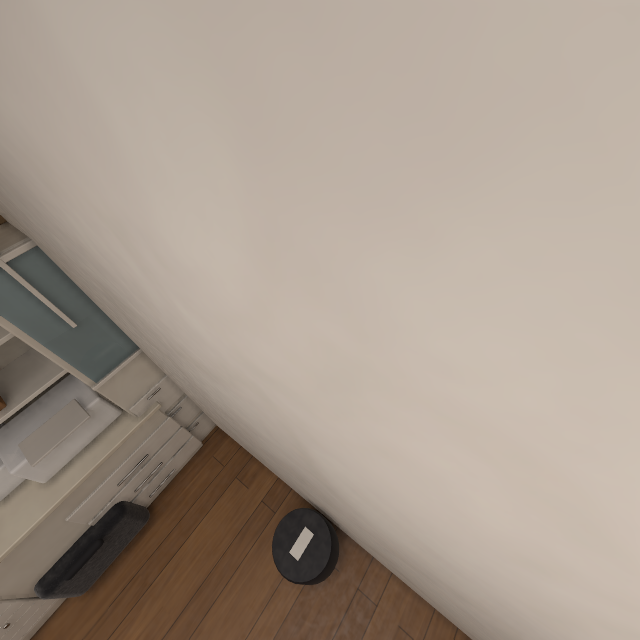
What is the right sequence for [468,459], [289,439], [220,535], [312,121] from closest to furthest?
[312,121], [468,459], [289,439], [220,535]

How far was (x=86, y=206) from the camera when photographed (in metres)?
0.37

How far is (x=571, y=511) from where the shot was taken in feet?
0.61

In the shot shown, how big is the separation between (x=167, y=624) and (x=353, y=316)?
256.6 cm

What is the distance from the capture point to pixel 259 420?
0.76 meters

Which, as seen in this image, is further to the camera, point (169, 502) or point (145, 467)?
point (169, 502)

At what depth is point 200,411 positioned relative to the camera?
2291 mm

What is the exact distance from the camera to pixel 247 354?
0.39 m

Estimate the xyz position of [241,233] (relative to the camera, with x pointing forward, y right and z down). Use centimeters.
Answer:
(19.7, -5.0, -5.5)

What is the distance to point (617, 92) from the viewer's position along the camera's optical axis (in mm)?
65

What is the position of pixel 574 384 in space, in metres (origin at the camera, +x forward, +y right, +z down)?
(0.122, 0.101, 0.026)

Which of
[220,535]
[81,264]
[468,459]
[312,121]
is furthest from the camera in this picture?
[220,535]

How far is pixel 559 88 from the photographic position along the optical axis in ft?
0.23

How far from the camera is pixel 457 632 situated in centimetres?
165.3

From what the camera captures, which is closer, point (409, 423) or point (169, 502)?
point (409, 423)

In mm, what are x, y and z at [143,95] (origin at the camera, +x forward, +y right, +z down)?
(161, -92, -117)

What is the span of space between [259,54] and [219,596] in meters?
2.54

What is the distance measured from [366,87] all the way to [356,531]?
157.5 cm

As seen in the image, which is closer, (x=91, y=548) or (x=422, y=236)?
(x=422, y=236)

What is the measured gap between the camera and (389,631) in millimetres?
1683

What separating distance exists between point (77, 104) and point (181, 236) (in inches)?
4.07

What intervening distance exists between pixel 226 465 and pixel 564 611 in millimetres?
2350

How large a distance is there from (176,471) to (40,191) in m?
2.35
